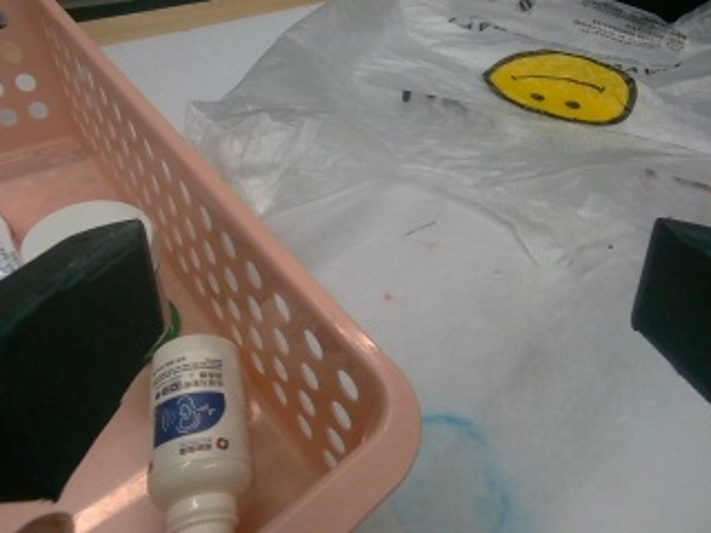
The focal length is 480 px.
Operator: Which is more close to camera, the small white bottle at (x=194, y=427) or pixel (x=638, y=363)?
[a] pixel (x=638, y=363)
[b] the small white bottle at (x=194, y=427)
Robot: b
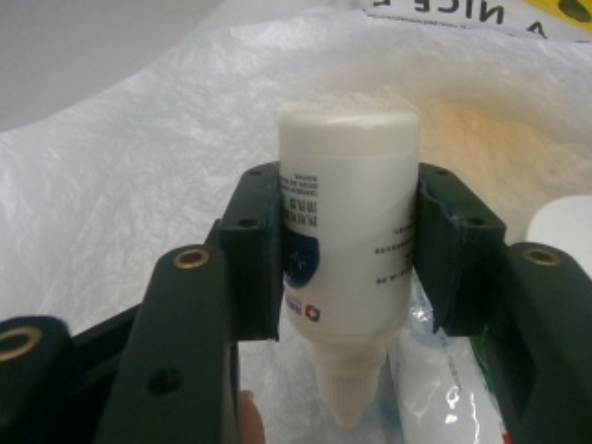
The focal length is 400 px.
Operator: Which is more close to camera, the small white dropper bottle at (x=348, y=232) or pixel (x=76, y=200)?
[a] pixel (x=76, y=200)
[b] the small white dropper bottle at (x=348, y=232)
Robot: b
